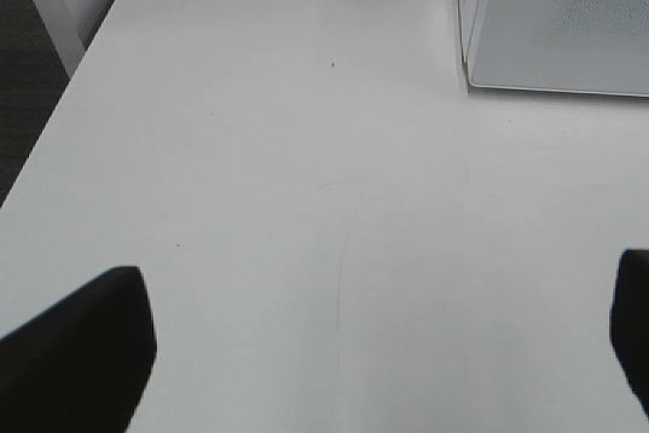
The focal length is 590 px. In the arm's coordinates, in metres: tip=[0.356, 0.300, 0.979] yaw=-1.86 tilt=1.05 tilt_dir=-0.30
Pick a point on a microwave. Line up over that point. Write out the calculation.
Microwave: at (616, 7)
Where the gripper would land: below the image
Offset right in the image ≈ 0.188 m
Offset up in the image ≈ 0.348 m
Image right, in the arm's axes = (cos(yaw), sin(yaw)) = (cos(-1.86), sin(-1.86)) = (-0.285, -0.958)
Image up, in the arm's axes = (-sin(yaw), cos(yaw)) = (0.958, -0.285)
Move = offset right * image right + offset up * image up = 0.188 * (-0.285, -0.958) + 0.348 * (0.958, -0.285) = (0.280, -0.279) m
New position = tip + move = (0.356, 0.300) + (0.280, -0.279) = (0.636, 0.021) m
Distance to move = sqrt(0.280^2 + (-0.279)^2) = 0.395 m
Lined up already (within 0.02 m)? 0.395 >= 0.02, so no
